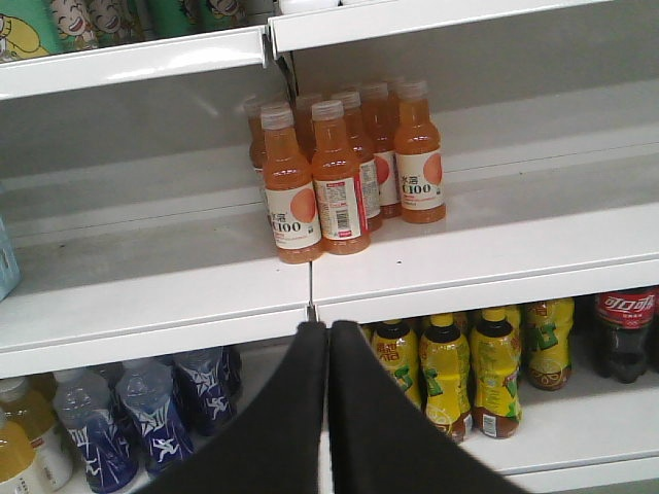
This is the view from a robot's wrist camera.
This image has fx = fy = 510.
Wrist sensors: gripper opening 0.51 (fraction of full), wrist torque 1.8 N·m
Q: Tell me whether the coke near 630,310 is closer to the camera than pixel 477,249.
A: no
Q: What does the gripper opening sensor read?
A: 0.51 of fully open
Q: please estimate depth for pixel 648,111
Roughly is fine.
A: around 84 cm
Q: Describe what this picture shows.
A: White store-style shelves hold bottled drinks, with a group of orange bottles on the middle shelf, yellow, blue and dark bottles below, and a dark gripper at the bottom edge.
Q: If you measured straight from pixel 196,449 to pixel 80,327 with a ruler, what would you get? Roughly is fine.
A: around 30 cm
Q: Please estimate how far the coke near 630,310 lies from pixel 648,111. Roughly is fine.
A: around 34 cm
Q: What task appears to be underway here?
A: Picking or stocking bottled drinks
